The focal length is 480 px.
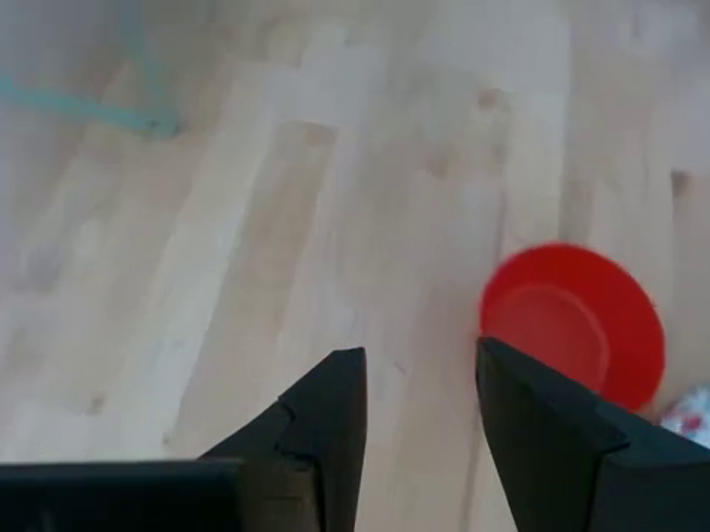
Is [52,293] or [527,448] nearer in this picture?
[527,448]

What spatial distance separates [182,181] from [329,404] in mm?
327

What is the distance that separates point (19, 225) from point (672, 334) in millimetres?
474

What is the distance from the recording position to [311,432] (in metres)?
0.065

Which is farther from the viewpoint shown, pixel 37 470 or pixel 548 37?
pixel 548 37

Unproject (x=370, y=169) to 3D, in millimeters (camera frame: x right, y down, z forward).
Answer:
(12, -76, 376)

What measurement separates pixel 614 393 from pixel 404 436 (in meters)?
0.134

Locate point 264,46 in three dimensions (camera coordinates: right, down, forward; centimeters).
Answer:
(-7.8, -18.9, 41.6)

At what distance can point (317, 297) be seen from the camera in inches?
13.21

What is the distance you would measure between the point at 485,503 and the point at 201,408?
0.615ft

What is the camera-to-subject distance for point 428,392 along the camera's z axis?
31.5 centimetres

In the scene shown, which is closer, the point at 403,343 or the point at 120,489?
the point at 120,489

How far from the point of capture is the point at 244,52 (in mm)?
412

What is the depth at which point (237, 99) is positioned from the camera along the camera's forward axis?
393 mm

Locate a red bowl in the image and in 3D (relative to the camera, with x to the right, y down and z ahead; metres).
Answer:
(574, 324), at (0.156, 0.042, 0.334)

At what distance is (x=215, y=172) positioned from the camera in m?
0.368

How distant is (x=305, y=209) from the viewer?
360 mm

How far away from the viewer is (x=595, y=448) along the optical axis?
5.8cm
